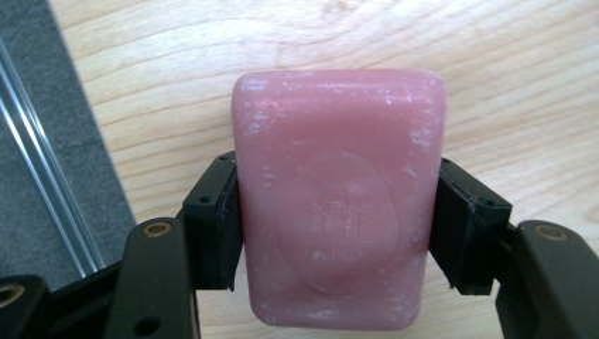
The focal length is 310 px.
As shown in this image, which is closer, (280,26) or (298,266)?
(298,266)

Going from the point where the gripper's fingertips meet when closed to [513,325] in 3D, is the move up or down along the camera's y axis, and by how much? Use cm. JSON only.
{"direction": "down", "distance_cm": 3.1}

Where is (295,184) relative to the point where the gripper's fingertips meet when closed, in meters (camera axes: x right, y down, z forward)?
(-0.011, 0.002, -0.036)

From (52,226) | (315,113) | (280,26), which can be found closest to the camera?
(315,113)

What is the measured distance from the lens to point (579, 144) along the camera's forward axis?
113 mm

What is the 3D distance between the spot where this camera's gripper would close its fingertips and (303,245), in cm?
3.8

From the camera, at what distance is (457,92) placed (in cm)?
10.9

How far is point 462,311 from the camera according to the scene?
0.131 meters

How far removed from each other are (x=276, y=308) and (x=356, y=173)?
1.78 inches

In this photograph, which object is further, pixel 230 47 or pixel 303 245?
pixel 230 47

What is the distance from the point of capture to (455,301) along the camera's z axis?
0.130m

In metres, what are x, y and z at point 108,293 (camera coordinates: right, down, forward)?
(-0.042, 0.027, 0.066)

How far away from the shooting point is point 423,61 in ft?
0.351

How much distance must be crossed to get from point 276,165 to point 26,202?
110.5cm

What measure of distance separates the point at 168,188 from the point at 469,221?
4.09 inches

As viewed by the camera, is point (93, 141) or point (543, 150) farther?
point (93, 141)

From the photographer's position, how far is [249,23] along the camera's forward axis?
0.105m

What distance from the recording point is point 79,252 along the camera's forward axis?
2.964 ft

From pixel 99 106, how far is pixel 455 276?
0.129 meters

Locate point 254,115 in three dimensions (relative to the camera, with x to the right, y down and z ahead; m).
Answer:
(-0.010, -0.013, 0.071)

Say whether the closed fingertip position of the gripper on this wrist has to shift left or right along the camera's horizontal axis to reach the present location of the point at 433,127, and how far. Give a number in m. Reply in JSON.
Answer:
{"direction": "right", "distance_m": 0.021}

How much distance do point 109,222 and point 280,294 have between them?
0.965 meters

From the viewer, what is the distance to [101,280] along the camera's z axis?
65 millimetres

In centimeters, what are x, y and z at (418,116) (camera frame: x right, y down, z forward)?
(2.7, -1.2, 6.9)

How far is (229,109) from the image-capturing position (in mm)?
112

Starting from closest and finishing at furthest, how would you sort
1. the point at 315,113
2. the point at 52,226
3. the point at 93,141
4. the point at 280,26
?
the point at 315,113 → the point at 280,26 → the point at 93,141 → the point at 52,226
